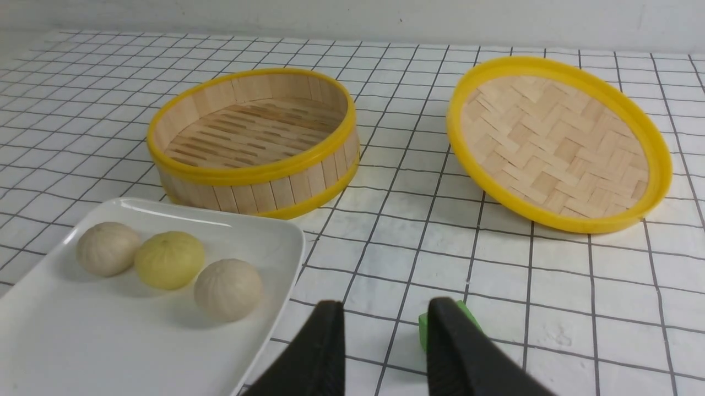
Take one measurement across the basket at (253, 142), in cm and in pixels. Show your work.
Physical span ~ 21.7 cm
Edges: (147, 143), (358, 143)
Span in pixels = 358 - 147 = 211 px
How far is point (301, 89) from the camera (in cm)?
62.5
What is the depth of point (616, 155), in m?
0.517
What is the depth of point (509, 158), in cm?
49.5
